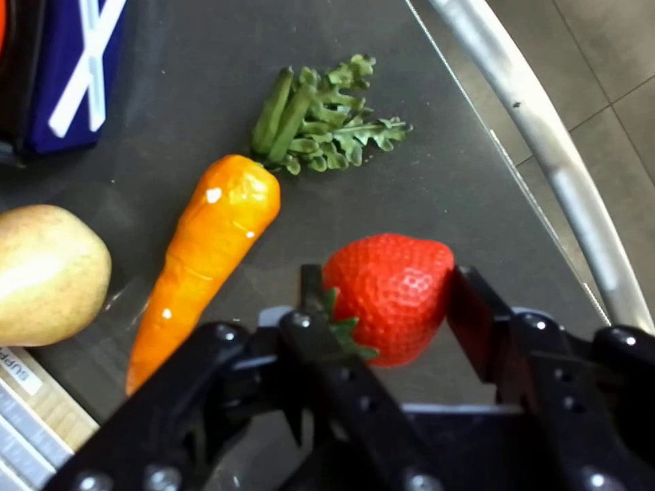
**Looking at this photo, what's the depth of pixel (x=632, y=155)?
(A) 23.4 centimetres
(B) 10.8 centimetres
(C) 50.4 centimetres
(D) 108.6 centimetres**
D

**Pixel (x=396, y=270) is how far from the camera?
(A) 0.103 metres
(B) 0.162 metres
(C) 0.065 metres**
B

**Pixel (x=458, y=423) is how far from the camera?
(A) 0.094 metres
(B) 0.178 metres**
A

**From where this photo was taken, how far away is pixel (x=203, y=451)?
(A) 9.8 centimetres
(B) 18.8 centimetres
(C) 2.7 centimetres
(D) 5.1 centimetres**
A

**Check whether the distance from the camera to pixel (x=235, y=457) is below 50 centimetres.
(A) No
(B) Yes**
B

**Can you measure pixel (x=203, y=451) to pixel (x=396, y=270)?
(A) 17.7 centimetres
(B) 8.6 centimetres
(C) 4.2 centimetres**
B

